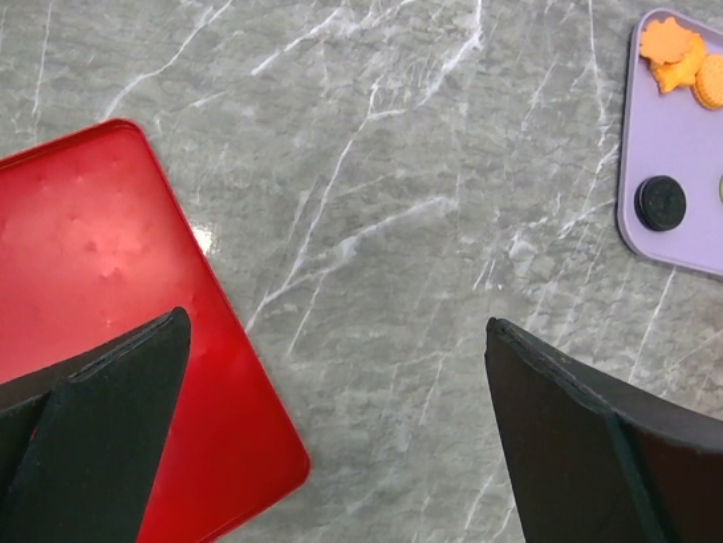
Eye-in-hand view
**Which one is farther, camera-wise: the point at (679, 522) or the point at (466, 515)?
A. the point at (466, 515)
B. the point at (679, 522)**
A. the point at (466, 515)

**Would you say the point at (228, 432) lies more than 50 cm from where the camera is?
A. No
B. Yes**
A. No

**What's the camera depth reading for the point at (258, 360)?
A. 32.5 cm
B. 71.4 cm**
A. 32.5 cm

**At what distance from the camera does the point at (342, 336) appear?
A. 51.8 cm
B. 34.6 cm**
B. 34.6 cm

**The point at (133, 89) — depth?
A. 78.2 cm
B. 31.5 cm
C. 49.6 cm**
B. 31.5 cm

